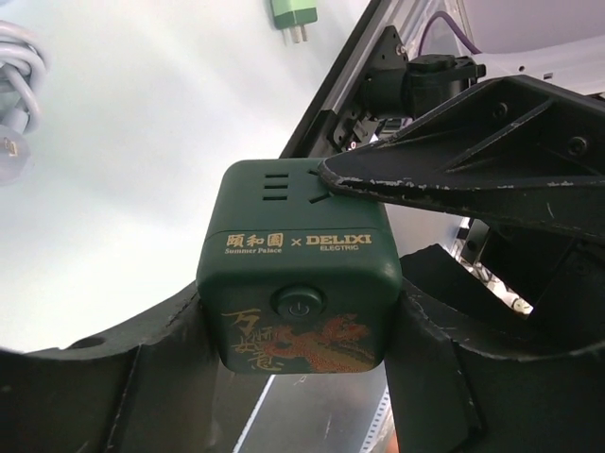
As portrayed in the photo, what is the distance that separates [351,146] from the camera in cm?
47.9

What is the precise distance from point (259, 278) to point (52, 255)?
25.4 cm

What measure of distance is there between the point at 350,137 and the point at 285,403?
372 mm

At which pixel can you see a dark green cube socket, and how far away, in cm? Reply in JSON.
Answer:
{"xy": [298, 274], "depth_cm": 9.6}

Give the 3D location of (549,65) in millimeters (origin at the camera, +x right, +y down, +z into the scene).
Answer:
(390, -263, 585)

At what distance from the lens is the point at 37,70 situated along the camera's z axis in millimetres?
225

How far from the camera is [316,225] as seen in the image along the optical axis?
0.107 metres

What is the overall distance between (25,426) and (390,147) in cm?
12.0

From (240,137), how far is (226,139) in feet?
0.058

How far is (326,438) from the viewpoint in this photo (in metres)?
0.604

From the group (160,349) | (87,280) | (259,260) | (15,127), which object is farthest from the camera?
(87,280)

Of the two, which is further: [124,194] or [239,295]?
[124,194]

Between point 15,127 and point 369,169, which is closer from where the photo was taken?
point 369,169

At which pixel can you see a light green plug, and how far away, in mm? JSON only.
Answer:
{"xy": [294, 14], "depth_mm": 366}

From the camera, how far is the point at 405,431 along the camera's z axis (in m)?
0.095

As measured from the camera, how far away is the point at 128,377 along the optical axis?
0.197ft

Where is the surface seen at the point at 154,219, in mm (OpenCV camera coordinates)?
(-135, -9, 329)

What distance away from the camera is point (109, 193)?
297 millimetres

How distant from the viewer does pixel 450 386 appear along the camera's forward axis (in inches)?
2.57

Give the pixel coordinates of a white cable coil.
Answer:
(19, 85)
